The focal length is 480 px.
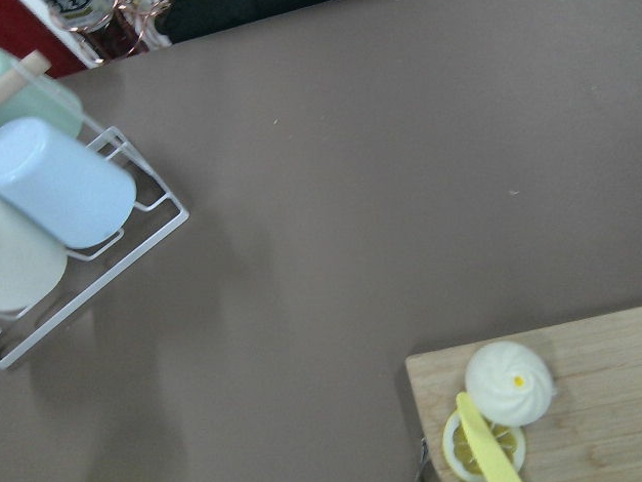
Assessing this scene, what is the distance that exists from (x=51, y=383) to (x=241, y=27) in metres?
0.402

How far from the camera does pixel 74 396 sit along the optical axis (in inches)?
16.63

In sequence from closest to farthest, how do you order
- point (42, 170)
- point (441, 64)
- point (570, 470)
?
point (42, 170)
point (570, 470)
point (441, 64)

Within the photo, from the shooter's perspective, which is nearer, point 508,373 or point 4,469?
point 508,373

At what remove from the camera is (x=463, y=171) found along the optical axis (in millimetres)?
432

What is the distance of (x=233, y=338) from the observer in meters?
0.417

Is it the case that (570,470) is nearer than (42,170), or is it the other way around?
(42,170)

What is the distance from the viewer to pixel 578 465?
0.337 m

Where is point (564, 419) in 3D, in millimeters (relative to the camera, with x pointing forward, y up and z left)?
(347, -131, -178)

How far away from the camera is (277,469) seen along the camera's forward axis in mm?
380

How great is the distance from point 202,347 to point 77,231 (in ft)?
0.464

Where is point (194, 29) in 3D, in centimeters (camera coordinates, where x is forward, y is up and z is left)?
(53.6, 23.8, 14.3)

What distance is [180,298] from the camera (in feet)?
1.428

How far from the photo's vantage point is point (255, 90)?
49.0cm

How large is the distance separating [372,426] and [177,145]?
0.325m

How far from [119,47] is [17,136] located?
0.304m

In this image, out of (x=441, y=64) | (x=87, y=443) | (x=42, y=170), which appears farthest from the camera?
(x=441, y=64)

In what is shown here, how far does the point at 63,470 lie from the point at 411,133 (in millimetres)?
427

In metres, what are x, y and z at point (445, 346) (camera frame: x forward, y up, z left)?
(0.389, -0.086, -0.102)

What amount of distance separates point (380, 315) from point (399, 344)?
1.12 inches

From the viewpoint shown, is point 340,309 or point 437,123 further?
point 437,123

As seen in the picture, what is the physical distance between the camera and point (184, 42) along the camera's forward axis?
523 mm

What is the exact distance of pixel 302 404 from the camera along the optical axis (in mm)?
392
